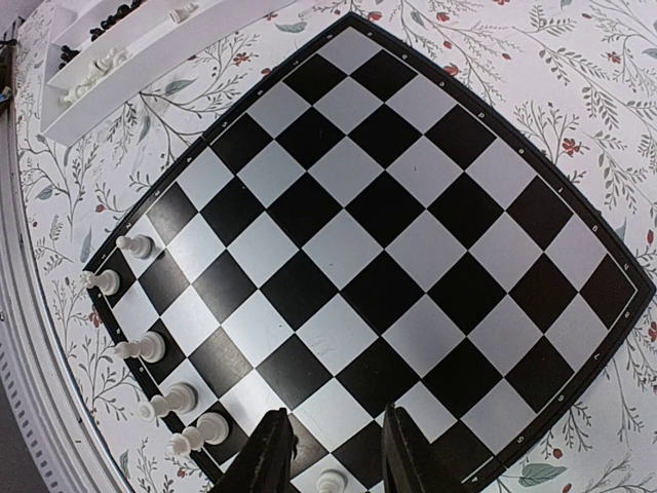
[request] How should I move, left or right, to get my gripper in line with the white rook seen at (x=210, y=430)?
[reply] Left.
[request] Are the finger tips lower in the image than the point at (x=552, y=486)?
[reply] Nope.
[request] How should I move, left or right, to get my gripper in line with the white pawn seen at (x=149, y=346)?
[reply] Left.
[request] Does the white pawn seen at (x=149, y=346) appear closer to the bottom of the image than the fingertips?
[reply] Nope.
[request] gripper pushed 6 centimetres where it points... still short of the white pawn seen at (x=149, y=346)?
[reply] Yep.
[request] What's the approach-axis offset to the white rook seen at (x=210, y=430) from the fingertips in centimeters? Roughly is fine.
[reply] Around 5 centimetres.
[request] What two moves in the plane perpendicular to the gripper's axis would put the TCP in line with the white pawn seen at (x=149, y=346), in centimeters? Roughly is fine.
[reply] Left 11 centimetres / down 5 centimetres.
